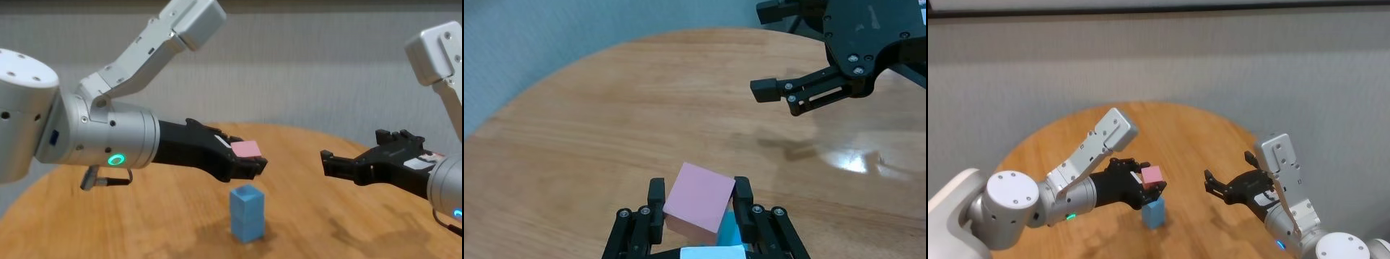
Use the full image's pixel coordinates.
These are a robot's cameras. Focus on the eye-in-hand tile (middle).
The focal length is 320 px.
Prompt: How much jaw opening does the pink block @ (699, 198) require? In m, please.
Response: 0.029 m

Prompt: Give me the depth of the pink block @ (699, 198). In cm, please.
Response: 16.3 cm

